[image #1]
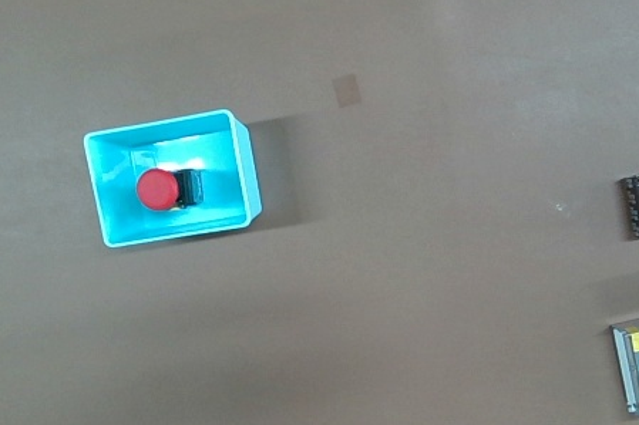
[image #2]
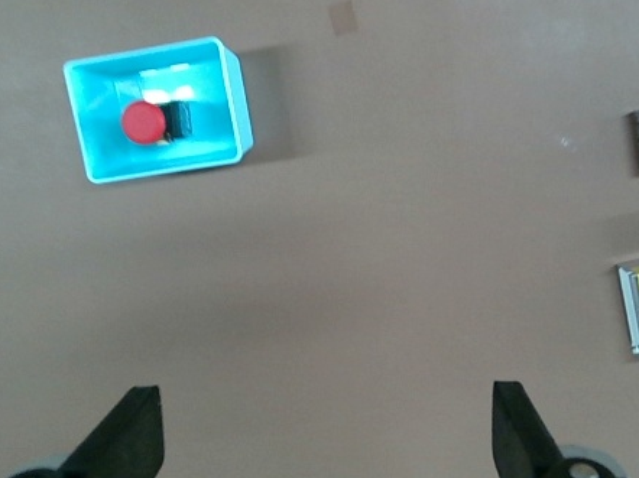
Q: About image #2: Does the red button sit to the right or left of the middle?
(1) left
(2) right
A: 1
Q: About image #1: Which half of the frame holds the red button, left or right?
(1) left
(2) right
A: 1
